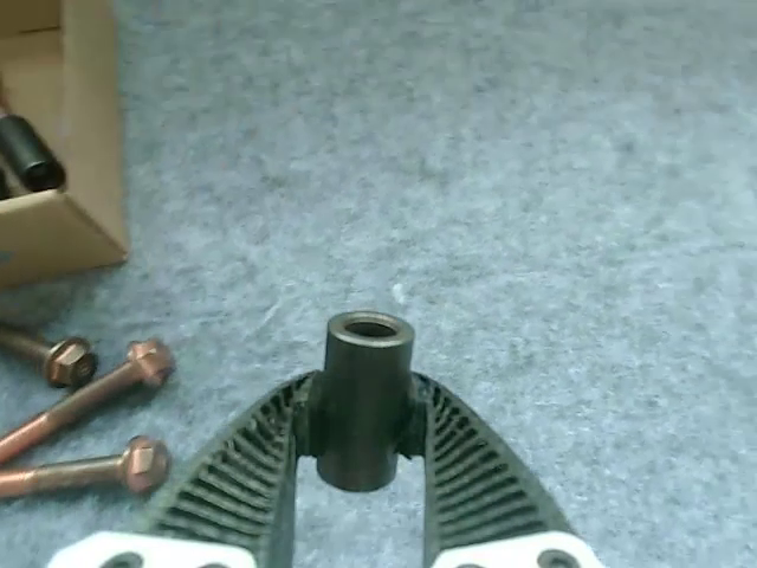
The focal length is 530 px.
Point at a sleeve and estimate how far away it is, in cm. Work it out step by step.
Position in the image: (364, 397)
Endpoints: (311, 388), (409, 413)
Span in the image = sqrt((409 - 311)^2 + (413 - 388)^2) = 101 px
True span ≈ 2.1 cm
Depth = focal length * true span / span in the image = 530 * 2.1 / 101 = 11.0 cm
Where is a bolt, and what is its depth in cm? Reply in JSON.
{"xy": [83, 401], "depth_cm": 20.3}
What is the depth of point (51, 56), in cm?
27.6
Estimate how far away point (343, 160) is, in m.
0.25
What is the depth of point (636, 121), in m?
0.26
